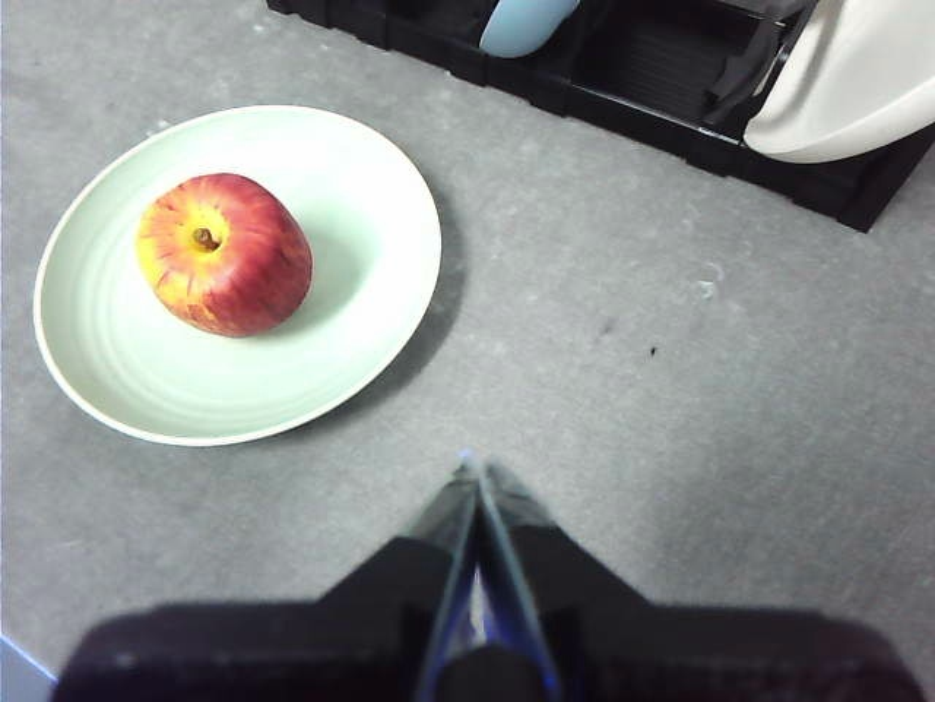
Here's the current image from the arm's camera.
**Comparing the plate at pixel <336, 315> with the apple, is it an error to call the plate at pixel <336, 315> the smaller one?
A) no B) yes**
B

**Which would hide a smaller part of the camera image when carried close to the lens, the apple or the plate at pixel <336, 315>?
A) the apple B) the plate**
A

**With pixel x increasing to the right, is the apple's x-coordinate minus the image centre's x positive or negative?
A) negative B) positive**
A

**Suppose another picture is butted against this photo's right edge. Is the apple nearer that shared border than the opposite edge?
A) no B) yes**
A

